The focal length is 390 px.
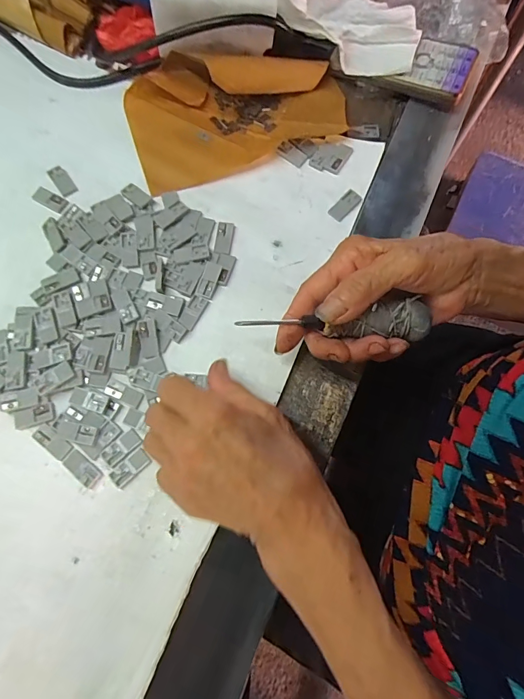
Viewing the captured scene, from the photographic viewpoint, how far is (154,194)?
344mm

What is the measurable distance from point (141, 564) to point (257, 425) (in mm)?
138

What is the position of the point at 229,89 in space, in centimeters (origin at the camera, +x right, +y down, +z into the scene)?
(-2.8, -22.9, 34.7)

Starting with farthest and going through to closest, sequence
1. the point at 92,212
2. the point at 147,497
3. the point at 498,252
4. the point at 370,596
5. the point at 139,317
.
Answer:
the point at 92,212
the point at 139,317
the point at 147,497
the point at 498,252
the point at 370,596

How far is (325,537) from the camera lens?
191 millimetres

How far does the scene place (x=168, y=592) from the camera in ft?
0.823

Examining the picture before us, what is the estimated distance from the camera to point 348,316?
8.97 inches

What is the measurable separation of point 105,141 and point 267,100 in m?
0.155

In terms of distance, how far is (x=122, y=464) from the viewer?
0.277 metres

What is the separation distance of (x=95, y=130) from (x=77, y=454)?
0.954 feet

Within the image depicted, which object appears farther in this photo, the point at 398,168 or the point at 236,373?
the point at 398,168

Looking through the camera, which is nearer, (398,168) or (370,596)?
(370,596)

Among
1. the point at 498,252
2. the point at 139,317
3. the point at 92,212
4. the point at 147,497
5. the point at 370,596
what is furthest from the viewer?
the point at 92,212

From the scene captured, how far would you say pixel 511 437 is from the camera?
24.5cm

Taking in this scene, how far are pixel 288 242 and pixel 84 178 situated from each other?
0.191m

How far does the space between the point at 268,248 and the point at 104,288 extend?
0.445 ft

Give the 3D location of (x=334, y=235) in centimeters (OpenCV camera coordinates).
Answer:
(6.1, -9.4, 32.7)

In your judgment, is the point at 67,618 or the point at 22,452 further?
the point at 22,452

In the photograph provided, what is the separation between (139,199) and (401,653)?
35.5cm

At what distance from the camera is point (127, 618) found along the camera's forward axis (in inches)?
9.86

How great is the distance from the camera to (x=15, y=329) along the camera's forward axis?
305 mm

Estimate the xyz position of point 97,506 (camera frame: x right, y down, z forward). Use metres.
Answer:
(-0.114, 0.109, 0.272)

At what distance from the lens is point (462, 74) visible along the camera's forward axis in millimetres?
344
